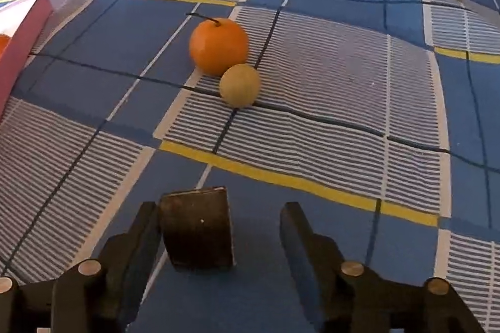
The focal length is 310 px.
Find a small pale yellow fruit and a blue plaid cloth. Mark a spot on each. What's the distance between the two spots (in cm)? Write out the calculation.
Small pale yellow fruit: pixel (239, 86), depth: about 17.9 cm
Blue plaid cloth: pixel (435, 133), depth: about 16.0 cm
Difference in the image plane: about 12.8 cm
Depth difference = 17.9 - 16.0 = 1.9 cm
Straight-line distance = sqrt(difference in the image plane^2 + depth difference^2) = sqrt(12.8^2 + 1.9^2) = 12.9 cm
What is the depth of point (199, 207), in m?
0.114
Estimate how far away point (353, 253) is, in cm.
12.6
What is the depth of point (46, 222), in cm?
14.9
